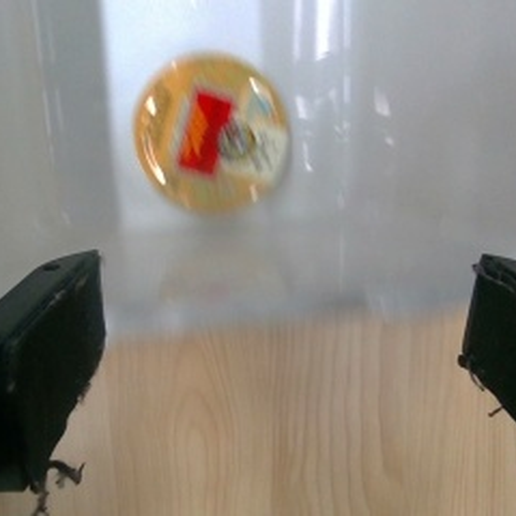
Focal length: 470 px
Q1. Can you estimate how wide the tin actually is in inches? Roughly is fine. Format: JSON
A1. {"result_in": 3}

Q2. From this vantage point, how far off is the tin in inches? Roughly is fine. Format: JSON
A2. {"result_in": 9}

